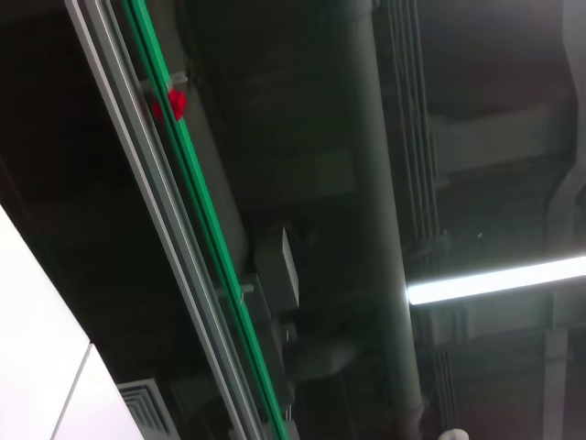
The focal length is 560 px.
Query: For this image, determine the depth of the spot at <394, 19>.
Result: Estimated at 7.8 feet.
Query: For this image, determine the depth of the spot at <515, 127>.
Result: Estimated at 8.7 feet.
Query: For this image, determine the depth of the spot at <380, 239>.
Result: Estimated at 8.4 feet.
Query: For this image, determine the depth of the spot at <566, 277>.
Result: Estimated at 8.4 feet.
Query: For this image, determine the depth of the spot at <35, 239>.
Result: Estimated at 9.9 feet.
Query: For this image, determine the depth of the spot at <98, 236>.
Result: Estimated at 9.9 feet.
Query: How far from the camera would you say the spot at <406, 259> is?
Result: That's 9.3 feet.
